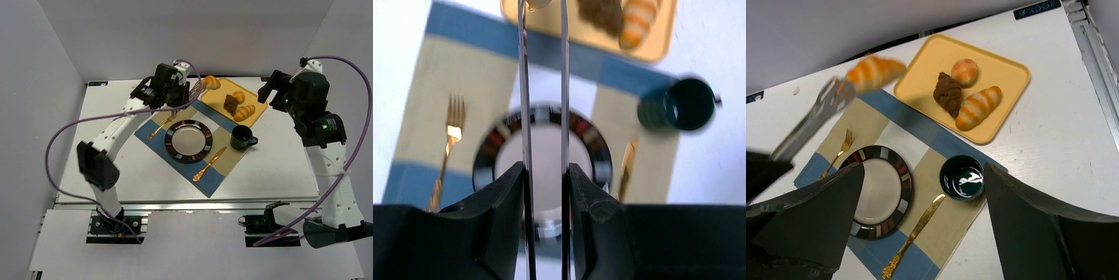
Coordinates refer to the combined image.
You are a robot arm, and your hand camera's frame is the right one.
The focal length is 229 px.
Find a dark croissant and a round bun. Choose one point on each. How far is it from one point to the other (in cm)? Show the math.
Dark croissant: pixel (947, 93), depth: about 52.7 cm
Round bun: pixel (964, 70), depth: about 54.8 cm
Difference in the image plane: about 7.4 cm
Depth difference = 54.8 - 52.7 = 2.1 cm
Total distance = sqrt(difference in the image plane^2 + depth difference^2) = sqrt(7.4^2 + 2.1^2) = 7.7 cm
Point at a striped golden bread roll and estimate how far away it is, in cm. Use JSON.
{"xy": [874, 70], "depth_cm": 41.4}
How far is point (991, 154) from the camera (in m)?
0.510
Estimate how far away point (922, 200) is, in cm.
52.7
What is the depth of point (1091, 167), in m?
0.444
